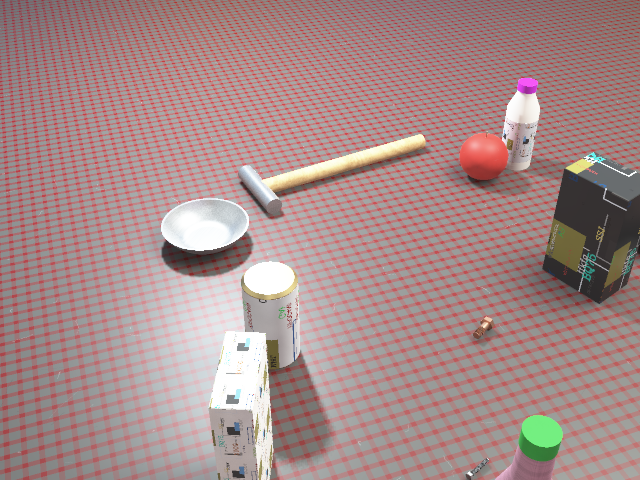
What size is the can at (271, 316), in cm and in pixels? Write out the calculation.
Physical span ≈ 13.1 cm
Edges: (268, 262), (274, 368)
Span in the image = √((274 - 268)² + (368 - 262)²) = 106 px
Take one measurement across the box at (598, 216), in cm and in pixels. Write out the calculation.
Physical span ≈ 18.2 cm
Edges: (582, 293), (611, 161)
Span in the image = √((611 - 582)² + (293 - 161)²) = 135 px
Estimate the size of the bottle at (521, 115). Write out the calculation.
Physical span ≈ 15.4 cm
Edges: (513, 169), (528, 78)
Span in the image = √((528 - 513)² + (169 - 78)²) = 92 px
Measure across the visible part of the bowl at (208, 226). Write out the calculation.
Physical span ≈ 12.5 cm
Edges: (161, 226), (247, 226)
Span in the image = 247 - 161 = 86 px
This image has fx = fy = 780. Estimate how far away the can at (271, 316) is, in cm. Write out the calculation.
Distance from the camera = focal length · physical span / span in the image = 780 · 13.1 / 106 = 96.4 cm
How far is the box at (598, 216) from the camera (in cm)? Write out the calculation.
Distance from the camera = focal length · physical span / span in the image = 780 · 18.2 / 135 = 105.2 cm
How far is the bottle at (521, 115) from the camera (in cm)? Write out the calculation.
Distance from the camera = focal length · physical span / span in the image = 780 · 15.4 / 92 = 130.6 cm
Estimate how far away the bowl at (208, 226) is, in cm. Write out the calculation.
Distance from the camera = focal length · physical span / span in the image = 780 · 12.5 / 86 = 113.4 cm
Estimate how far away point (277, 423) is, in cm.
87.9
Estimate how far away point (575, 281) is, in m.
1.051
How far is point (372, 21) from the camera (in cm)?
180.7
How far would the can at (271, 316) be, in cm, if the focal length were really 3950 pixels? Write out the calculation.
Distance from the camera = focal length · physical span / span in the image = 3950 · 13.1 / 106 = 488.2 cm
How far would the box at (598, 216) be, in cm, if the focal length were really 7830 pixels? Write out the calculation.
Distance from the camera = focal length · physical span / span in the image = 7830 · 18.2 / 135 = 1055.6 cm
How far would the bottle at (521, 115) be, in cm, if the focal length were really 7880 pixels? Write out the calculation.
Distance from the camera = focal length · physical span / span in the image = 7880 · 15.4 / 92 = 1319.0 cm
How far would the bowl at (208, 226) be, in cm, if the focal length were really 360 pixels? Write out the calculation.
Distance from the camera = focal length · physical span / span in the image = 360 · 12.5 / 86 = 52.3 cm
